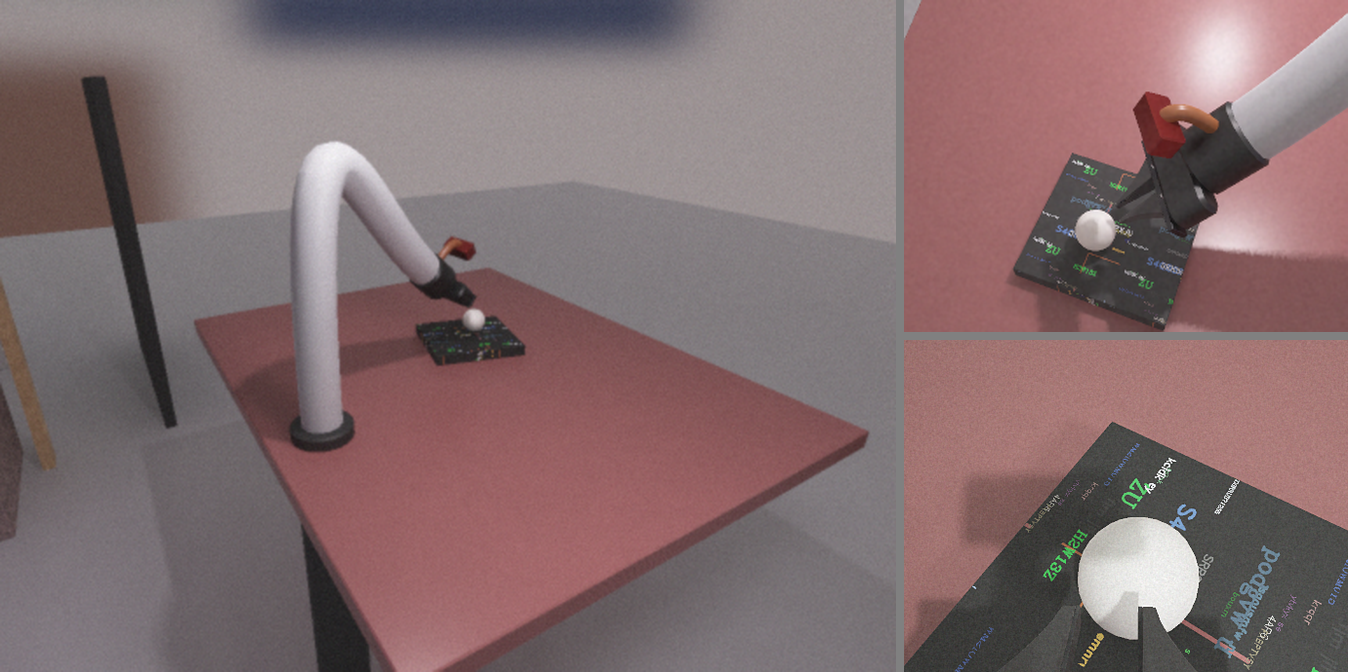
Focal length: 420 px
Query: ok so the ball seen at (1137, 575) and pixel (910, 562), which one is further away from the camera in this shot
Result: pixel (910, 562)
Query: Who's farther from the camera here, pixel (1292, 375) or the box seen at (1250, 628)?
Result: pixel (1292, 375)
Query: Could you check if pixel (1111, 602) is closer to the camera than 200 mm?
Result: yes
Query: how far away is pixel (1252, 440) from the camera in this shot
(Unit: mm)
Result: 227
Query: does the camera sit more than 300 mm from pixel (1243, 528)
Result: no
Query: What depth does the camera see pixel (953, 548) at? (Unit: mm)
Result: 212
